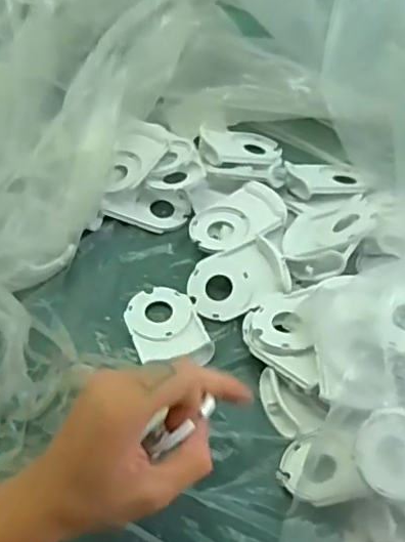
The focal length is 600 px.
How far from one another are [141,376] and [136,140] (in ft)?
1.099

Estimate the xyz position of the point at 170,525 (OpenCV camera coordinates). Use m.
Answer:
(-0.022, 0.175, 0.393)

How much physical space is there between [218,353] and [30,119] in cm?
30.3

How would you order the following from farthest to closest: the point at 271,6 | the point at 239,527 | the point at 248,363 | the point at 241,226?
the point at 271,6, the point at 241,226, the point at 248,363, the point at 239,527

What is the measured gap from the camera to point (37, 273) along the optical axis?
0.505 meters

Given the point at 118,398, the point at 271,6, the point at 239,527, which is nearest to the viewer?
the point at 118,398

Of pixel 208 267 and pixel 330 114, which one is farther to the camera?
pixel 330 114

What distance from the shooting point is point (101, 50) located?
544 millimetres

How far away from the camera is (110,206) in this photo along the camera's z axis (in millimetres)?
572

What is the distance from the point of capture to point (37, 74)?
2.058ft

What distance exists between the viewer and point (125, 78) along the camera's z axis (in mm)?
551

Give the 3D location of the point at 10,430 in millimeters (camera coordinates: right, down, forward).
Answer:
(-139, 116, 415)

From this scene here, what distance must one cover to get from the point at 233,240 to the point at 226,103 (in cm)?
16.6

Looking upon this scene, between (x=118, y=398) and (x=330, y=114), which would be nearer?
(x=118, y=398)

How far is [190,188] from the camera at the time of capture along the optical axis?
574 millimetres

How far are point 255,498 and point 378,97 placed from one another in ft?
1.429

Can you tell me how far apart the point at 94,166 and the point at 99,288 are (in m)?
0.105

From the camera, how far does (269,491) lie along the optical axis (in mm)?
412

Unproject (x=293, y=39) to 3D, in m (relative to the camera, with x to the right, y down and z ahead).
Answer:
(0.089, -0.228, 0.635)

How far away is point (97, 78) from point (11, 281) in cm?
19.1

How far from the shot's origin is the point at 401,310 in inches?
16.47

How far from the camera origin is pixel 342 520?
396 millimetres

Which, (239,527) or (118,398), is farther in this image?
(239,527)
